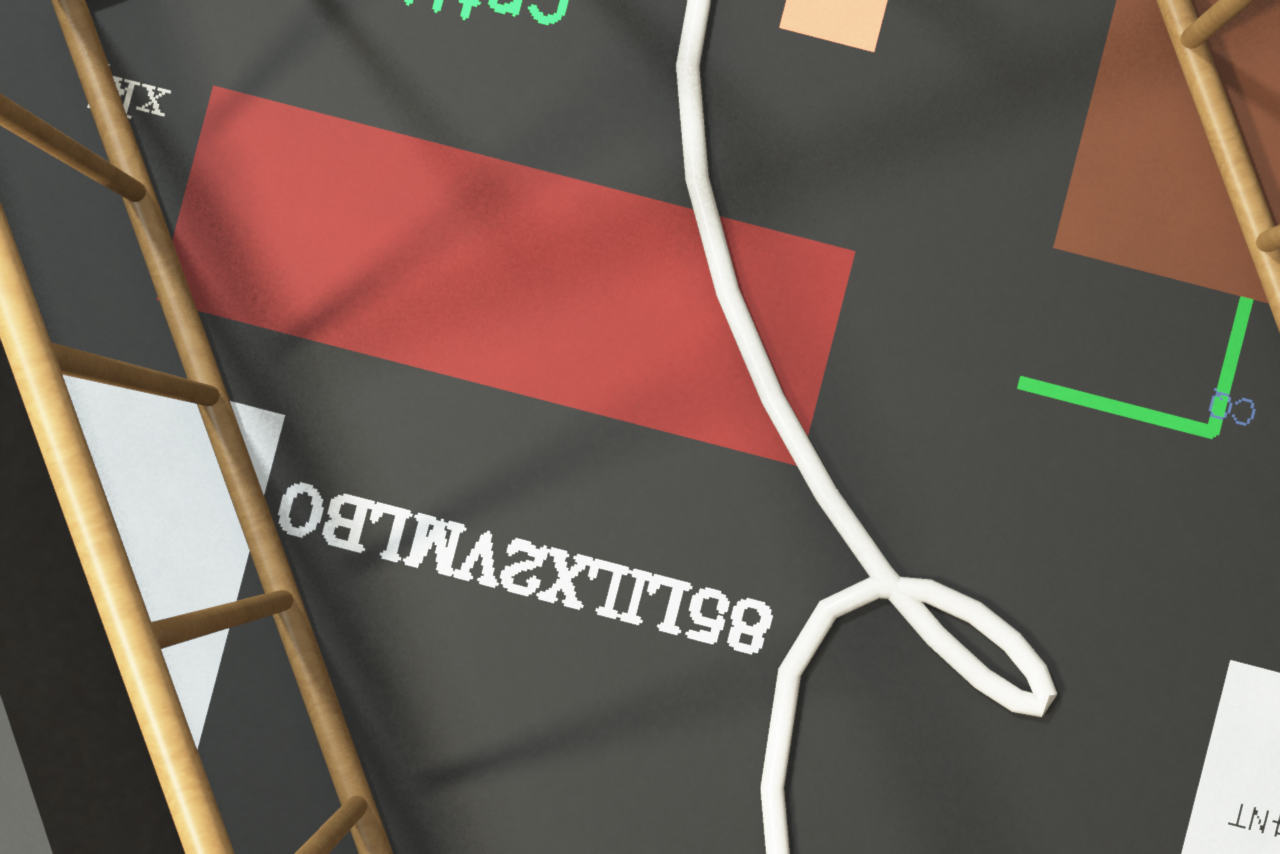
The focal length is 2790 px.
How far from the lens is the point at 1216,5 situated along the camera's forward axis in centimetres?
59.3

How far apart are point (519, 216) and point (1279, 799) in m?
0.218

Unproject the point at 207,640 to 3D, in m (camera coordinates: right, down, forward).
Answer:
(-0.099, 0.049, 0.637)

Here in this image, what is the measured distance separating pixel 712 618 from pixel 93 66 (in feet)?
0.617

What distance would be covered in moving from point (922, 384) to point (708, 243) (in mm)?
59

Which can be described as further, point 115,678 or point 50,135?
point 115,678

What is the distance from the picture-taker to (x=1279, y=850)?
2.084 feet

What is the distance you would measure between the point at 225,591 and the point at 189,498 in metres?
0.023

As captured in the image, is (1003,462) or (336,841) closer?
(336,841)

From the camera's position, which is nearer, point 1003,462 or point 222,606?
point 222,606

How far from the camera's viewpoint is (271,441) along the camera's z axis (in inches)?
25.11

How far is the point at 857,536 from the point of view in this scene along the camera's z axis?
2.073ft

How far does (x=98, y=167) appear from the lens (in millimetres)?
577

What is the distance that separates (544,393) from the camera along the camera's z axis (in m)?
0.638

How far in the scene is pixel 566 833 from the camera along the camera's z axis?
0.635 metres

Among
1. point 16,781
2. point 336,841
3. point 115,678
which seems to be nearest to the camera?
point 16,781

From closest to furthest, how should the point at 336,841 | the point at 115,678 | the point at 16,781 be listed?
the point at 16,781 → the point at 336,841 → the point at 115,678

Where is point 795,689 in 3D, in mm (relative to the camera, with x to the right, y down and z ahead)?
(35, 59, 632)

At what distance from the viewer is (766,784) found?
2.070 ft

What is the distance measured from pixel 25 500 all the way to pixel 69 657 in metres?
0.035

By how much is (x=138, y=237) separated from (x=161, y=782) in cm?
21.7

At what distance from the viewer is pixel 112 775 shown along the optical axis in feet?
1.921

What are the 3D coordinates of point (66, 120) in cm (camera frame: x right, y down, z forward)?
(-13.1, -7.0, 64.0)
